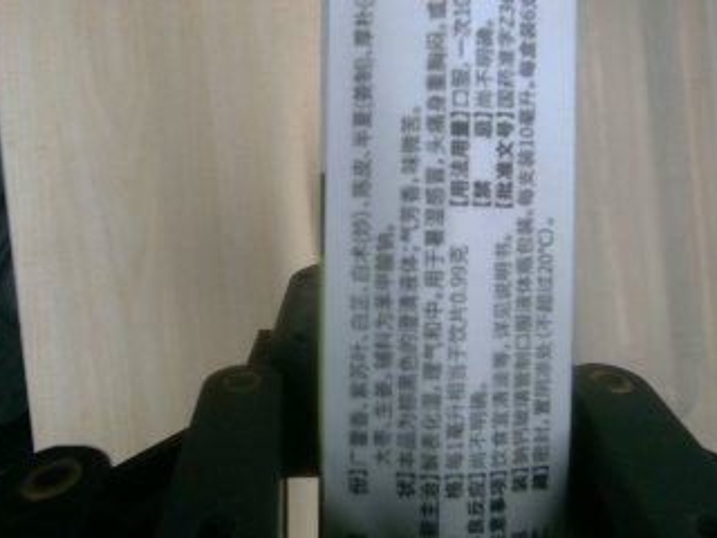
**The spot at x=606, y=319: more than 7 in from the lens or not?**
yes

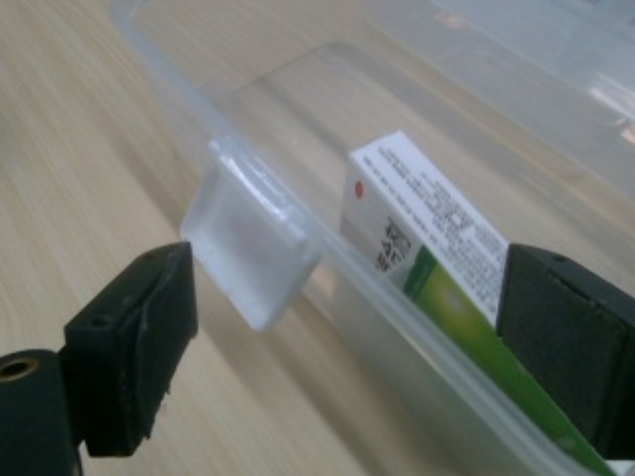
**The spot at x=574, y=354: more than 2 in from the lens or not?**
yes

